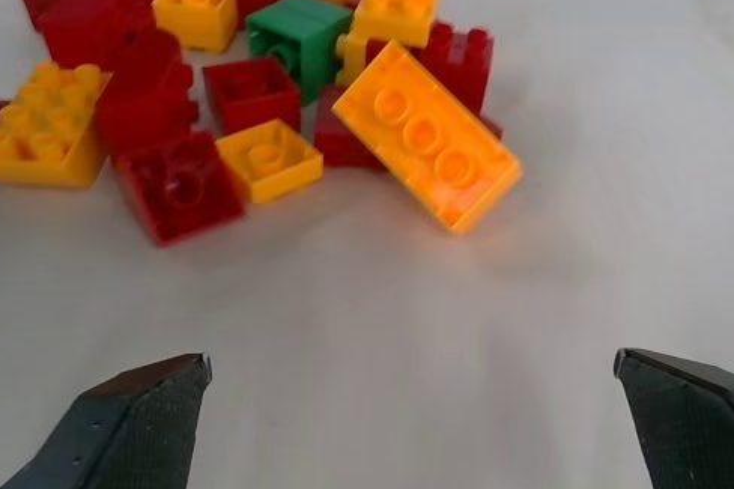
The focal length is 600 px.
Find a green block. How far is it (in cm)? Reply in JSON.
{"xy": [298, 30], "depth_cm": 23.8}
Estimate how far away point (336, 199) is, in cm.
22.8
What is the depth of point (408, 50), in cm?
24.2
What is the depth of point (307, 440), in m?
0.162
